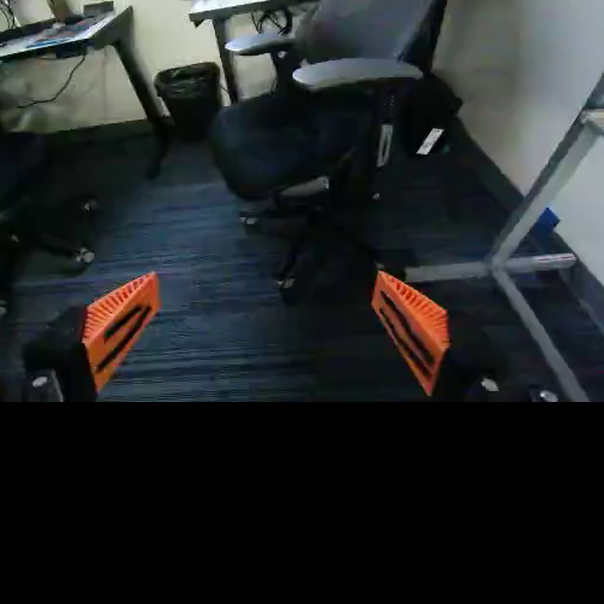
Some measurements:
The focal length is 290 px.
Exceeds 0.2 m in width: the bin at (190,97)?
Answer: Yes.
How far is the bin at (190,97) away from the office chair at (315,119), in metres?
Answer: Somewhere around 1.09 m.
